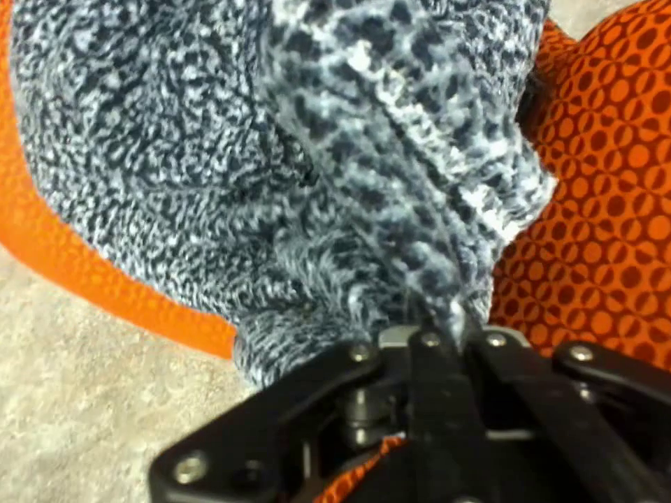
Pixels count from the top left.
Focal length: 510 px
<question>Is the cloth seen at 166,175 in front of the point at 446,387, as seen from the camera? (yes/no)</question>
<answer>No</answer>
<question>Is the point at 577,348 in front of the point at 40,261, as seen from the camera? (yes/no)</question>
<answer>Yes</answer>
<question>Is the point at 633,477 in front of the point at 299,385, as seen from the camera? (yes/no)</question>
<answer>Yes</answer>
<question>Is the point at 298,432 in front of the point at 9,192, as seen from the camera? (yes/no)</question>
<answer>Yes</answer>
